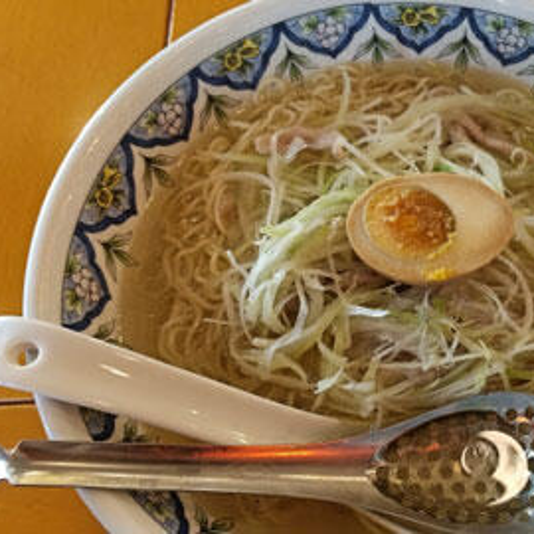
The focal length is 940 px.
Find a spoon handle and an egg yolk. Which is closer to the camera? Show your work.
Spoon handle: pixel (182, 469), depth: about 25.2 cm
Egg yolk: pixel (410, 222), depth: about 31.0 cm
Compare the depths: 25.2 < 31.0
Answer: spoon handle
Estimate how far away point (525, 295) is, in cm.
31.7
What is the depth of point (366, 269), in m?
0.315
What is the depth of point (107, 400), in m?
0.259
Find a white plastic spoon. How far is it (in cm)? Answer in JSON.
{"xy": [127, 384], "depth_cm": 26.4}
